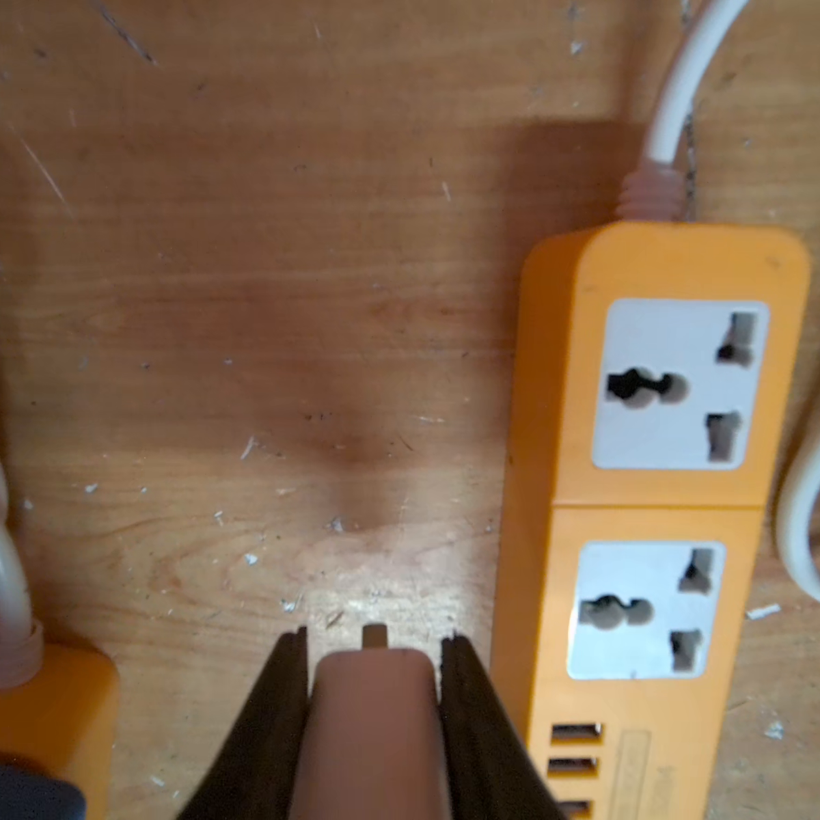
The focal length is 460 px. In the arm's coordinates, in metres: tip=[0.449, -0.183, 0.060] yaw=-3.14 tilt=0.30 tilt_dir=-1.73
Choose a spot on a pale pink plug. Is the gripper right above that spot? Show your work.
Pale pink plug: pixel (375, 718)
Where the gripper would land: (362, 553)
Error right in the picture ≈ 0.000 m
Error up in the picture ≈ 0.006 m (as if seen from straight overhead; perspective puts the point's pixel below the landing spot)
Picture right, in the arm's axes = (cos(yaw), sin(yaw)) = (cos(-3.14), sin(-3.14)) = (-1.000, -0.002)
Picture up, in the arm's axes = (-sin(yaw), cos(yaw)) = (0.002, -1.000)
Move = error right × picture right + error up × picture up = 0.000 × (-1.000, -0.002) + 0.006 × (0.002, -1.000) = (0.000, -0.006) m
Goal = tip + move = (0.449, -0.183) + (0.000, -0.006) = (0.449, -0.189) m
Distance to move = √(0.000² + (-0.006)²) = 0.006 m
Lined up (within 0.02 m)? 0.006 < 0.02, so yes
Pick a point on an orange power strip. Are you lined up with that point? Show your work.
Orange power strip: pixel (650, 462)
Where the gripper would land: (362, 553)
Error right in the picture ≈ 0.063 m
Error up in the picture ≈ 0.035 m
Picture right, in the arm's axes = (cos(yaw), sin(yaw)) = (cos(-3.14), sin(-3.14)) = (-1.000, -0.002)
Picture up, in the arm's axes = (-sin(yaw), cos(yaw)) = (0.002, -1.000)
Move = error right × picture right + error up × picture up = 0.063 × (-1.000, -0.002) + 0.035 × (0.002, -1.000) = (-0.063, -0.035) m
Goal = tip + move = (0.449, -0.183) + (-0.063, -0.035) = (0.386, -0.218) m
Distance to move = √((-0.063)² + (-0.035)²) = 0.072 m
Lined up (within 0.02 m)? 0.072 ≥ 0.02, so no
